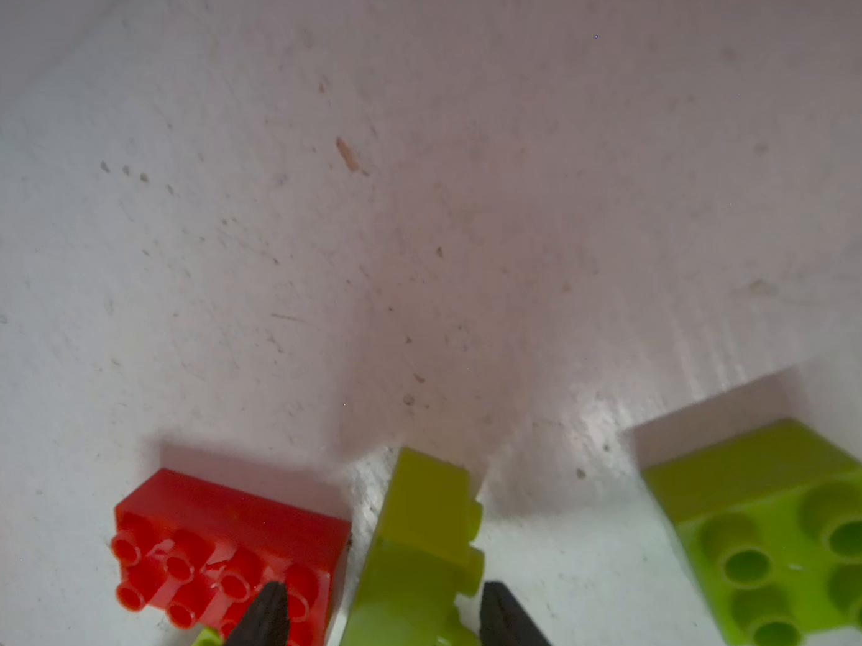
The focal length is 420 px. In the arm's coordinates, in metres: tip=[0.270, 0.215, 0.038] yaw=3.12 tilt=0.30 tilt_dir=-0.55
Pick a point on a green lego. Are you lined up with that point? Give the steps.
Green lego: pixel (773, 505)
Going straight down, the gripper lands at: (374, 604)
Offset right in the image ≈ 0.073 m
Offset up in the image ≈ 0.031 m
Image right, in the arm's axes = (cos(yaw), sin(yaw)) = (cos(3.12), sin(3.12)) = (-1.000, 0.022)
Image up, in the arm's axes = (-sin(yaw), cos(yaw)) = (-0.022, -1.000)
Move = offset right * image right + offset up * image up = 0.073 * (-1.000, 0.022) + 0.031 * (-0.022, -1.000) = (-0.074, -0.029) m
Goal = tip + move = (0.270, 0.215) + (-0.074, -0.029) = (0.196, 0.186) m
Length of the move = sqrt((-0.074)^2 + (-0.029)^2) = 0.079 m
Lined up (within 0.02 m)? 0.079 >= 0.02, so no
